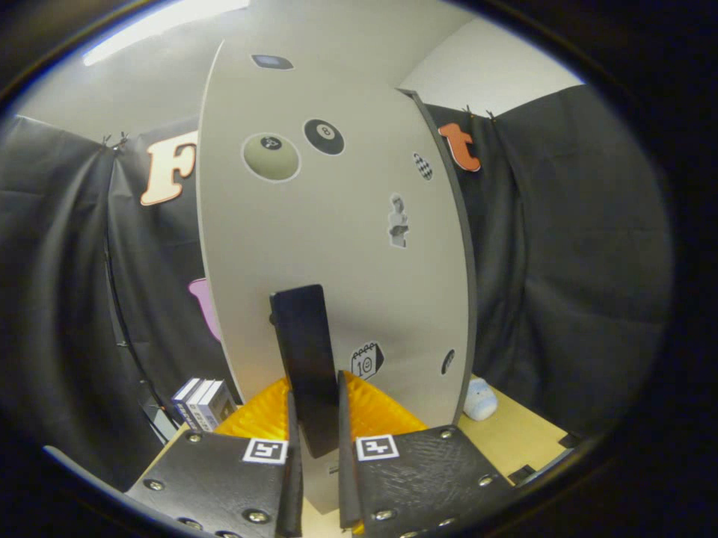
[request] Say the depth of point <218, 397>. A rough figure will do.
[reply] about 51 centimeters
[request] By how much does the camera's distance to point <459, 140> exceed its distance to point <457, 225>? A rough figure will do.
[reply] about 54 centimeters
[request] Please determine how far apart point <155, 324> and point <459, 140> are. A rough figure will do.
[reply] about 148 centimeters
